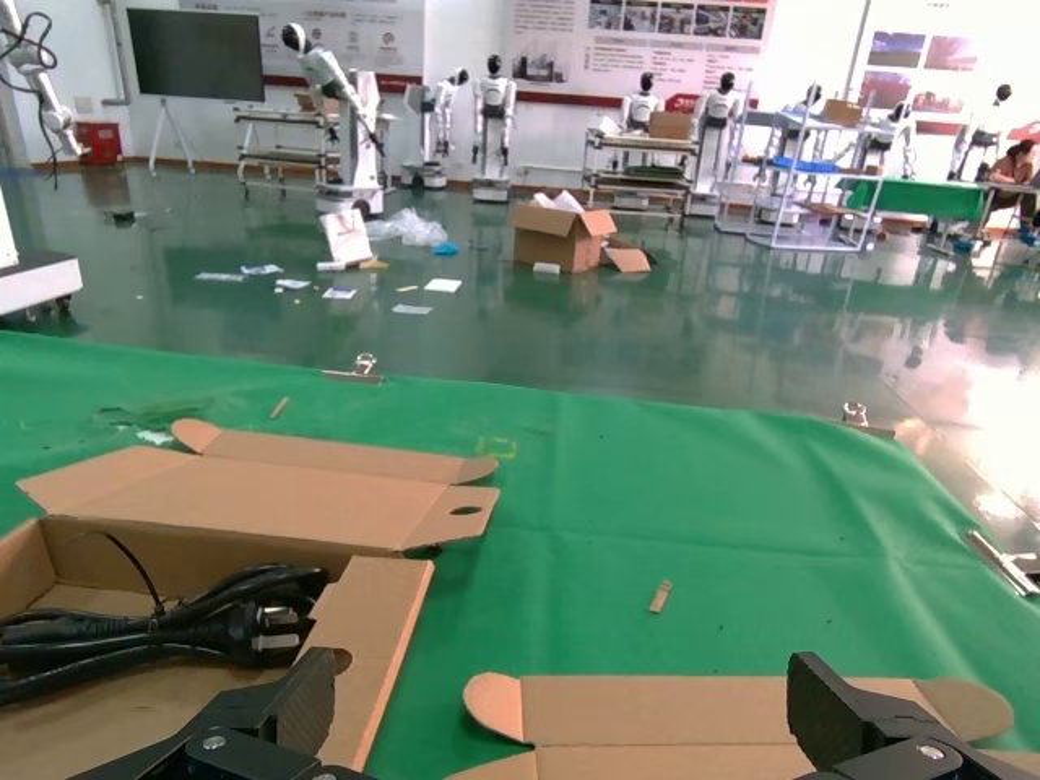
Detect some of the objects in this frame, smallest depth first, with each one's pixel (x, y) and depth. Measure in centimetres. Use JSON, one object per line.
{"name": "open cardboard box", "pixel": [580, 727], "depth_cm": 34.1}
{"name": "black power cable", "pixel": [257, 616], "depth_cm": 35.4}
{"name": "open cardboard box", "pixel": [244, 499], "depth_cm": 45.4}
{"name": "metal binder clip", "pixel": [364, 366], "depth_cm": 79.3}
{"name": "white humanoid robot", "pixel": [28, 280], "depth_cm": 256.0}
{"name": "white paper sheet", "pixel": [437, 285], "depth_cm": 371.1}
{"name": "open cardboard box", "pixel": [566, 239], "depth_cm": 398.8}
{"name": "clear plastic bag", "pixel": [407, 225], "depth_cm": 472.4}
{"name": "white humanoid robot", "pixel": [983, 134], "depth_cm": 486.0}
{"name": "white humanoid robot", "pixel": [871, 148], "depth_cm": 487.1}
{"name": "white humanoid robot", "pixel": [359, 186], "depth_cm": 495.5}
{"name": "white humanoid robot", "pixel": [715, 114], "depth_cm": 528.1}
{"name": "black display screen", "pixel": [190, 54], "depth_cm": 537.7}
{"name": "wall poster", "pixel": [589, 47], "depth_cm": 547.7}
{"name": "white humanoid robot", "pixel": [494, 95], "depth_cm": 550.1}
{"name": "red box", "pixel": [101, 140], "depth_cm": 553.7}
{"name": "white humanoid robot", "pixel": [429, 104], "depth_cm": 564.5}

